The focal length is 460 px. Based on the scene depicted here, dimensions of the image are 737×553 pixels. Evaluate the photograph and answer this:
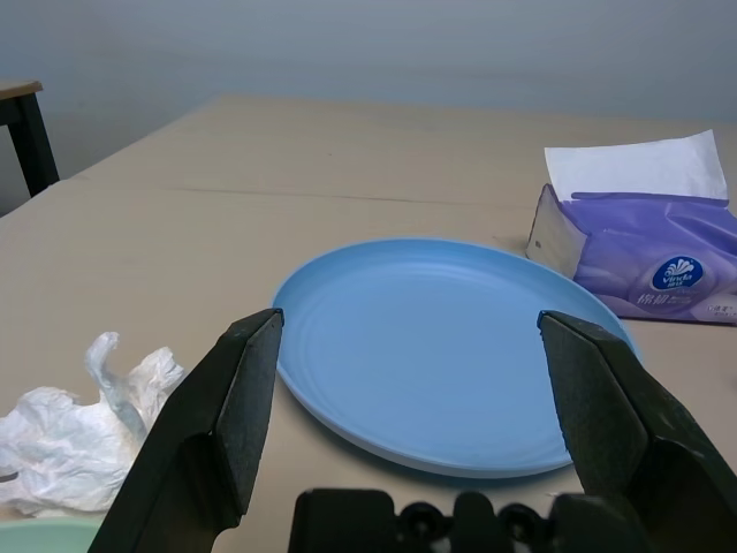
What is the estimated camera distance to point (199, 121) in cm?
74.5

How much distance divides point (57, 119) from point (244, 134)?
103.6 centimetres

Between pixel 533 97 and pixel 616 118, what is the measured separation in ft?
0.614

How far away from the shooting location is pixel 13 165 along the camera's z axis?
3.468 feet

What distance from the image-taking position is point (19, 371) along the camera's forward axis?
0.704 ft

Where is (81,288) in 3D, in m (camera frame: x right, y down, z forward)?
(-0.184, 0.006, 0.282)

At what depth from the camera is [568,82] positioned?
1.024 meters

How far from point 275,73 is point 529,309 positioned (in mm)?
1049

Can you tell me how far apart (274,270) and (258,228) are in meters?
0.076

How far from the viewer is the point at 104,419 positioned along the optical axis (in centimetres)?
15.4

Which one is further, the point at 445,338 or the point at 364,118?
the point at 364,118

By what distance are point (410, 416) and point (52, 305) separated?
0.221 meters

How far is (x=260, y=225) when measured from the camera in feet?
1.258

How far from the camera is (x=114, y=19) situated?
1.131 meters

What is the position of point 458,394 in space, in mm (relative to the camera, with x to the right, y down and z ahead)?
(41, 54, 212)

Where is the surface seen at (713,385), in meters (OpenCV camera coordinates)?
(0.180, 0.056, 0.236)

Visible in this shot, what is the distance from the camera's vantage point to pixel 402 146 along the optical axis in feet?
2.147

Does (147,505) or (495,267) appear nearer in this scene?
(147,505)

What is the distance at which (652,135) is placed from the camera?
850 millimetres

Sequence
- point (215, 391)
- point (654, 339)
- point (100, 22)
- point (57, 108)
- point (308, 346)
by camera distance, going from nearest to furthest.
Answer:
point (215, 391) → point (308, 346) → point (654, 339) → point (100, 22) → point (57, 108)

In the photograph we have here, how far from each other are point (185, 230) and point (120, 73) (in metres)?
1.126

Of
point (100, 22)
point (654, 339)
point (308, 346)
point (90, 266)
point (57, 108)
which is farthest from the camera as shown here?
point (57, 108)

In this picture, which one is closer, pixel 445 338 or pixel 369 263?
pixel 445 338
